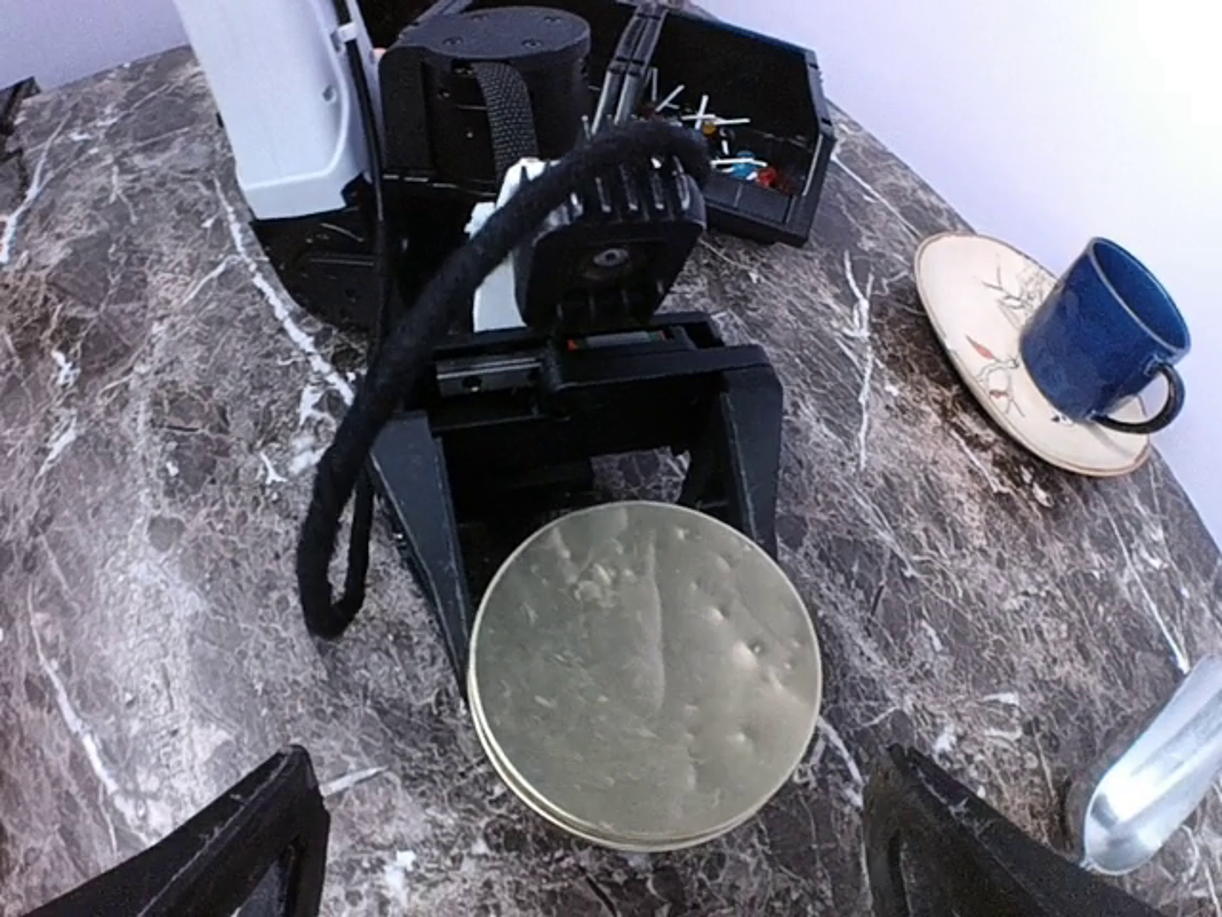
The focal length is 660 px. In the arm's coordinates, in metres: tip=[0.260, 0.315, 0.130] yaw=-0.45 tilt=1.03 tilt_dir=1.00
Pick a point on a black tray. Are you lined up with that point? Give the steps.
Black tray: pixel (818, 115)
Spot straight below the gripper: (565, 801)
Error right in the image ≈ 0.139 m
Error up in the image ≈ 0.335 m
Image right, in the arm's axes = (cos(yaw), sin(yaw)) = (cos(-0.45), sin(-0.45)) = (0.900, -0.435)
Image up, in the arm's axes = (-sin(yaw), cos(yaw)) = (0.435, 0.900)
Move = error right * image right + error up * image up = 0.139 * (0.900, -0.435) + 0.335 * (0.435, 0.900) = (0.271, 0.241) m
Target = tip + move = (0.260, 0.315) + (0.271, 0.241) = (0.531, 0.556) m
Length of the move = sqrt(0.271^2 + 0.241^2) = 0.363 m
Lined up (within 0.02 m)? 0.363 >= 0.02, so no
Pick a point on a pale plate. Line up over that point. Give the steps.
Pale plate: pixel (967, 304)
Spot straight below the gripper: (565, 801)
Error right in the image ≈ 0.267 m
Error up in the image ≈ 0.277 m
Image right, in the arm's axes = (cos(yaw), sin(yaw)) = (cos(-0.45), sin(-0.45)) = (0.900, -0.435)
Image up, in the arm's axes = (-sin(yaw), cos(yaw)) = (0.435, 0.900)
Move = error right * image right + error up * image up = 0.267 * (0.900, -0.435) + 0.277 * (0.435, 0.900) = (0.361, 0.133) m
Target = tip + move = (0.260, 0.315) + (0.361, 0.133) = (0.621, 0.448) m
Length of the move = sqrt(0.361^2 + 0.133^2) = 0.385 m
Lined up before moving (within 0.02 m)? 0.385 >= 0.02, so no
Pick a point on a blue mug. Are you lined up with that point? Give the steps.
Blue mug: pixel (1098, 323)
Spot straight below the gripper: (565, 801)
Error right in the image ≈ 0.292 m
Error up in the image ≈ 0.208 m
Image right, in the arm's axes = (cos(yaw), sin(yaw)) = (cos(-0.45), sin(-0.45)) = (0.900, -0.435)
Image up, in the arm's axes = (-sin(yaw), cos(yaw)) = (0.435, 0.900)
Move = error right * image right + error up * image up = 0.292 * (0.900, -0.435) + 0.208 * (0.435, 0.900) = (0.353, 0.060) m
Target = tip + move = (0.260, 0.315) + (0.353, 0.060) = (0.613, 0.375) m
Length of the move = sqrt(0.353^2 + 0.060^2) = 0.358 m
Lined up (within 0.02 m)? 0.358 >= 0.02, so no
